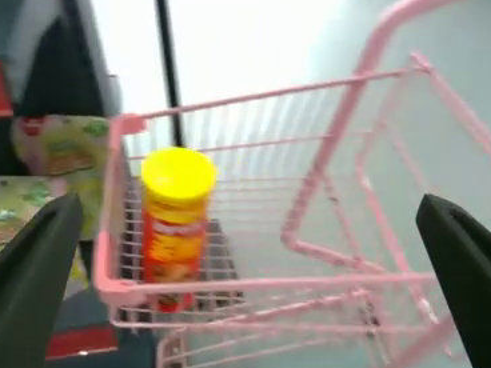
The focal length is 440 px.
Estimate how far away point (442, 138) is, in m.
1.783
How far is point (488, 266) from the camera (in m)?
0.093
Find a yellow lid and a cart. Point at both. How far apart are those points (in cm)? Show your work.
Yellow lid: at (179, 171), depth: about 41.8 cm
Cart: at (339, 351), depth: about 115.6 cm
Offset in the image plane: about 53.2 cm
Depth offset = 115.6 - 41.8 = 73.8 cm
Straight-line distance = sqrt(offset in the image plane^2 + depth offset^2) = sqrt(53.2^2 + 73.8^2) = 91.0 cm
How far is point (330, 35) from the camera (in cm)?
236.9
